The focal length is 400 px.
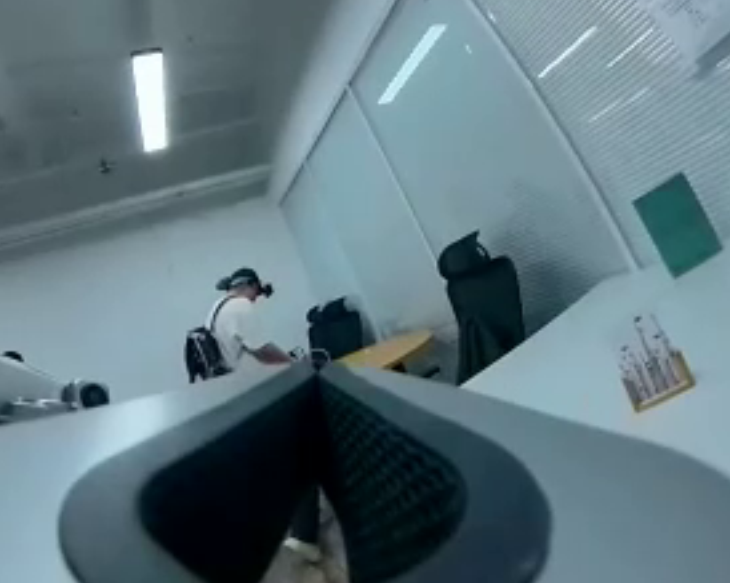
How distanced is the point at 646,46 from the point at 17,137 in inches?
198.28

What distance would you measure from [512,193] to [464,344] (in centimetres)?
71.3

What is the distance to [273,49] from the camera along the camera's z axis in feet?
10.379

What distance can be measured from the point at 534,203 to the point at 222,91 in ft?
11.567

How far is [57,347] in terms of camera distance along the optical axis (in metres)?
3.770

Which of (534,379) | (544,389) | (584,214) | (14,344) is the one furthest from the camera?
(14,344)

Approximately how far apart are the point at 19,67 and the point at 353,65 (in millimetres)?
2925

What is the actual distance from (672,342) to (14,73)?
14.449 feet

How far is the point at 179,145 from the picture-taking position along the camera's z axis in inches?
156.22

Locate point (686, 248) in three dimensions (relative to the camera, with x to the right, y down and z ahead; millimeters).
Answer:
(929, -68, 1024)

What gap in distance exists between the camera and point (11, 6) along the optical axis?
5.884 feet

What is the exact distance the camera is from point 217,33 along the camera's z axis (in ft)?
9.634

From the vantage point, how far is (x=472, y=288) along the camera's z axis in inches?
73.82

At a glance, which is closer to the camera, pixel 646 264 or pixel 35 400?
pixel 35 400

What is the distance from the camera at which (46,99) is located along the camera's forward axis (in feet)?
9.241

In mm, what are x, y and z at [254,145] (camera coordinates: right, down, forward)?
(-1285, -1658, 4306)

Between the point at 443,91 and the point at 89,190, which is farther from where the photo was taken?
the point at 89,190

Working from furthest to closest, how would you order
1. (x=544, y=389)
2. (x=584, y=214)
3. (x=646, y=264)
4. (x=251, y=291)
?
(x=251, y=291), (x=584, y=214), (x=646, y=264), (x=544, y=389)

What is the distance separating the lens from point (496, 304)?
5.716 ft

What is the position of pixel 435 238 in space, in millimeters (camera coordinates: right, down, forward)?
(427, -309, 2413)

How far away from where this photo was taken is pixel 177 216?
4336 mm

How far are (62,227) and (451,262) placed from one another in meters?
3.849

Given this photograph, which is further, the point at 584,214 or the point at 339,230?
the point at 339,230
